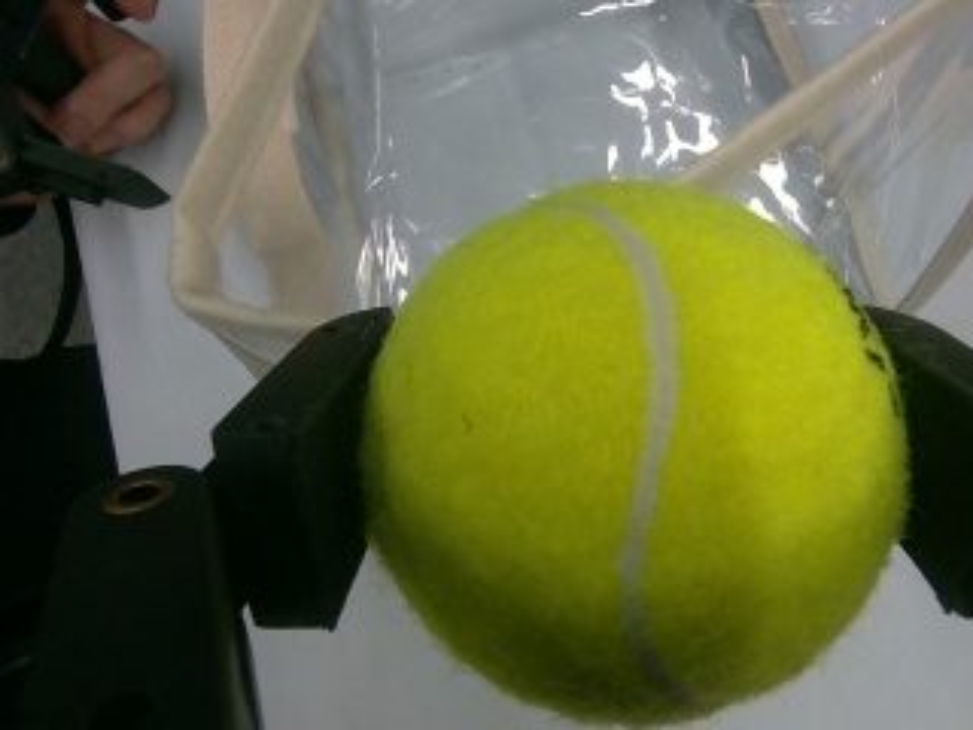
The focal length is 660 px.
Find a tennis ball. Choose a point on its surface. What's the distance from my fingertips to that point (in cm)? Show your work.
Where the fingertips would meet: at (622, 403), depth ≈ 11.2 cm
Tennis ball: at (637, 442), depth ≈ 6.6 cm
Ahead = object depth - fingertip depth = 6.6 - 11.2 = -4.6 cm
Right of the fingertips ≈ -0.2 cm
Down from the fingertips ≈ 0.1 cm
Straight-line distance = √(ahead² + right² + down²) = √((-4.6)² + (-0.2)² + 0.1²) = 4.6 cm
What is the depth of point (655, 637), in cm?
6.5
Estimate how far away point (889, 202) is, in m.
0.335
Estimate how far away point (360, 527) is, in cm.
8.7
